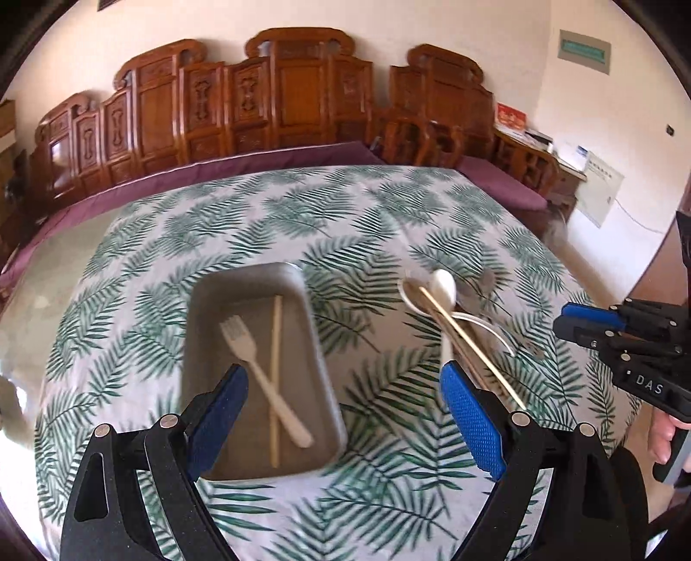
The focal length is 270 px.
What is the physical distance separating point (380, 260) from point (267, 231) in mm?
188

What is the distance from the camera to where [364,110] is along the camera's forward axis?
42.19 inches

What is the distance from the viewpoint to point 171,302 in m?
0.296

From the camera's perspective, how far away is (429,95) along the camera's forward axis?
3.529ft

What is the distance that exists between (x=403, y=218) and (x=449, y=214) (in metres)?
0.116

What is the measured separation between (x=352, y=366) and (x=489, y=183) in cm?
103.8

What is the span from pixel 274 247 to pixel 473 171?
1.035 m

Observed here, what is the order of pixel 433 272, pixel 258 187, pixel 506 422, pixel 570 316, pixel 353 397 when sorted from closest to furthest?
pixel 506 422
pixel 570 316
pixel 353 397
pixel 433 272
pixel 258 187

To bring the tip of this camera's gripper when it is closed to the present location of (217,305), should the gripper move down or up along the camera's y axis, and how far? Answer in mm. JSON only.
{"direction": "up", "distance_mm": 22}

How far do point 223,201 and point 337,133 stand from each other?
0.885 metres

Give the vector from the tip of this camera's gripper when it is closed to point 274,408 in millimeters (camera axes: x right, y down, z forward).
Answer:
(-63, 67, 86)

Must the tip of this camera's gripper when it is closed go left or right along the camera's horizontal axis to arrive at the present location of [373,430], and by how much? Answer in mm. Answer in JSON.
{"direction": "right", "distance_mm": 26}

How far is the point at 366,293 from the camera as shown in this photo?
0.331 meters

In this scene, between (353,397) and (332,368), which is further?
(332,368)

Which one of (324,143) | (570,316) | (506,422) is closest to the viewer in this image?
(506,422)

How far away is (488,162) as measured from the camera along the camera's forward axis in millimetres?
1248

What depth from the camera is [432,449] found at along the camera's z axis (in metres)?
0.203

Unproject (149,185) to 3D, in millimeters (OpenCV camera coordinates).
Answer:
(-820, -456, 823)

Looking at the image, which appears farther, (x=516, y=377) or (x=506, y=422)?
(x=516, y=377)

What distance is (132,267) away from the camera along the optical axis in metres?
0.334

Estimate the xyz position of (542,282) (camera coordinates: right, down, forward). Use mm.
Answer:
(355, -21, 382)

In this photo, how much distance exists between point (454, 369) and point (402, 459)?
145mm

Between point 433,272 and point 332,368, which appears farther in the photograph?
point 433,272

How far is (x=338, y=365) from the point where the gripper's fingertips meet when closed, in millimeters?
135

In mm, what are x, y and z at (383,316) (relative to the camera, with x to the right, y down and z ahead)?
(45, 27, 307)

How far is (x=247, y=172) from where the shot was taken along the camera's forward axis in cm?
85.6

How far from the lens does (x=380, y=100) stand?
3.607ft
